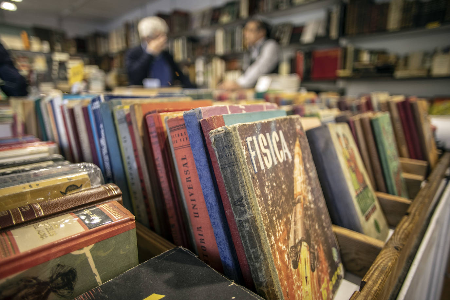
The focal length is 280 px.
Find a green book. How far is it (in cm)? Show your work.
Pixel: (388, 154)
Opposite edges: (378, 113), (399, 196)
Span in the image = √((399 - 378)² + (196 - 113)²) = 86 px
Physical span ≈ 18.1 cm
Depth = focal length · physical span / span in the image = 280 · 18.1 / 86 = 58.9 cm
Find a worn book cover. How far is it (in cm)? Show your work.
Pixel: (346, 181)
Opposite edges: (322, 126), (373, 237)
Span in the image = √((373 - 322)² + (237 - 126)²) = 122 px
Physical span ≈ 19.8 cm
Depth = focal length · physical span / span in the image = 280 · 19.8 / 122 = 45.4 cm
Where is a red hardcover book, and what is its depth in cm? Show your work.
Pixel: (193, 193)
Opposite edges: (172, 117), (216, 270)
Span in the image = √((216 - 172)² + (270 - 117)²) = 159 px
Physical span ≈ 20.0 cm
Depth = focal length · physical span / span in the image = 280 · 20.0 / 159 = 35.2 cm
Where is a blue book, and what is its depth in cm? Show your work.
Pixel: (210, 180)
Opposite edges: (209, 107), (226, 274)
Span in the image = √((226 - 209)² + (274 - 107)²) = 168 px
Physical span ≈ 19.6 cm
Depth = focal length · physical span / span in the image = 280 · 19.6 / 168 = 32.7 cm
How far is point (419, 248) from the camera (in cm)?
46.3
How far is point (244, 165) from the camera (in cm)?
29.8
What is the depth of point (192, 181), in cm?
35.5
